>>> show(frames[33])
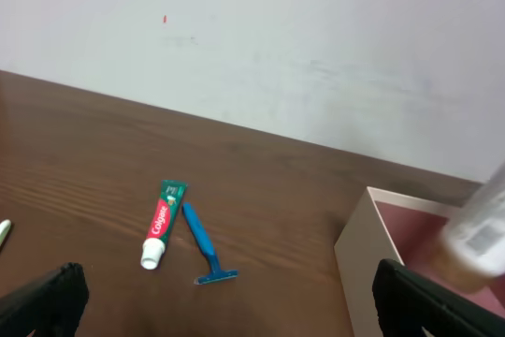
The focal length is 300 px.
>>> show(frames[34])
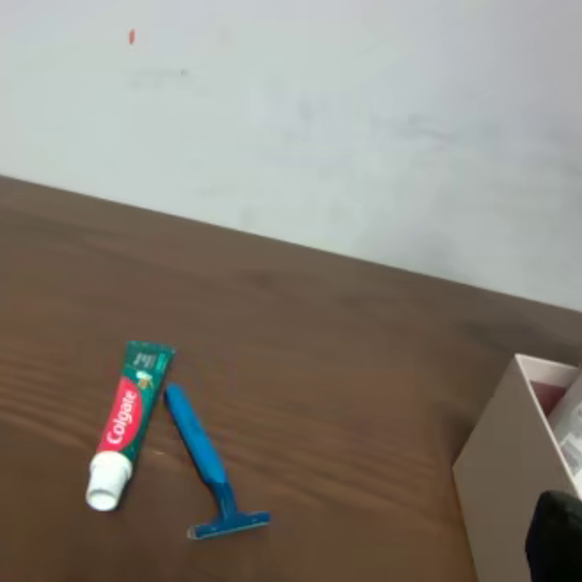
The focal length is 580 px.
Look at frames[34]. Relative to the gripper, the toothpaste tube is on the left.
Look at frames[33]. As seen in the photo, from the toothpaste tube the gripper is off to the right.
